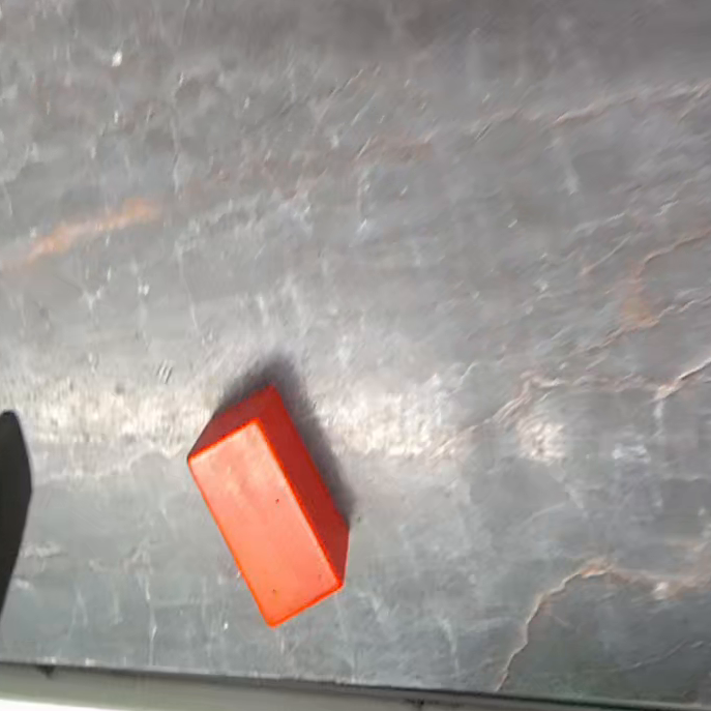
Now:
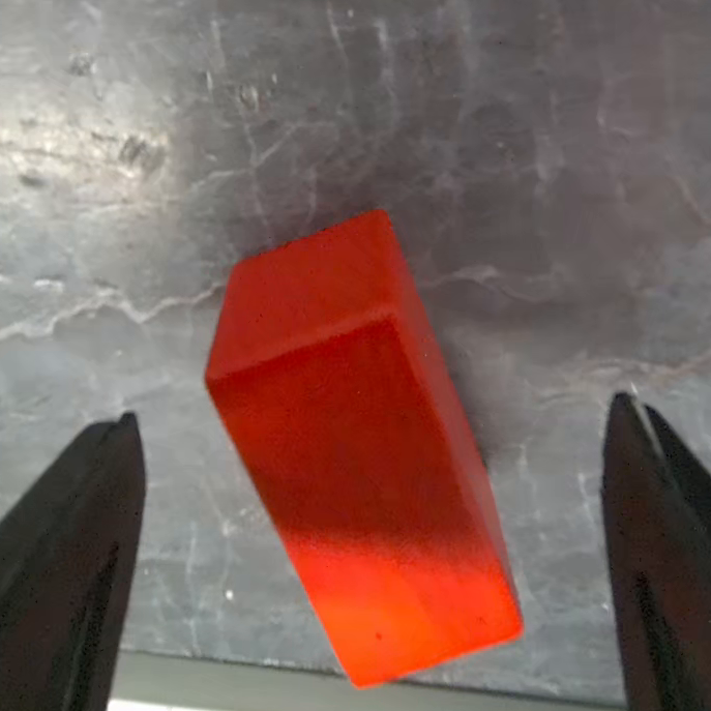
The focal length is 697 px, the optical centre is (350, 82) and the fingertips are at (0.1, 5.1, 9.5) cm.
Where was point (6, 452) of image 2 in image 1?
[110, 541]
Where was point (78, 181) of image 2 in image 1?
[139, 387]
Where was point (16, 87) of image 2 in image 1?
[112, 347]
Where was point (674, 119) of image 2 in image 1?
[396, 322]
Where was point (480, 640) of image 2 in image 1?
[322, 592]
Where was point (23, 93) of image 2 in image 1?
[115, 350]
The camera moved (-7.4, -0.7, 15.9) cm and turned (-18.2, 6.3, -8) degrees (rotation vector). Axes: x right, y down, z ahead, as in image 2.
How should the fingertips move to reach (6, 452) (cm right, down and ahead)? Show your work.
In image 1: (110, 541)
Lens distortion: small, but non-square pixels can throw off triangulation
Estimated depth ~ 13.4 cm
Right of the camera ~ -6.6 cm
Down from the camera ~ 6.7 cm
From the fingertips = (right, down, depth) - fingertips = (-6.6, 6.7, 13.4) - (0.1, 5.1, 9.5) = (-6.7, 1.6, 3.9) cm
Between the fingers? no
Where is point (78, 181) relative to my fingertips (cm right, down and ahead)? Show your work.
In image 1: (139, 387)
Lens distortion: small, but non-square pixels can throw off triangulation
Estimated depth ~ 12.0 cm
Right of the camera = (x - centre x) * depth / focal length = (78 - 350) * 12.0 / 697 = -4.7 cm
Down from the camera = (y - centre y) * depth / focal length = (181 - 82) * 12.0 / 697 = 1.7 cm
From the fingertips = (right, down, depth) - fingertips = (-4.7, 1.7, 12.0) - (0.1, 5.1, 9.5) = (-4.8, -3.4, 2.5) cm
Between the fingers? no
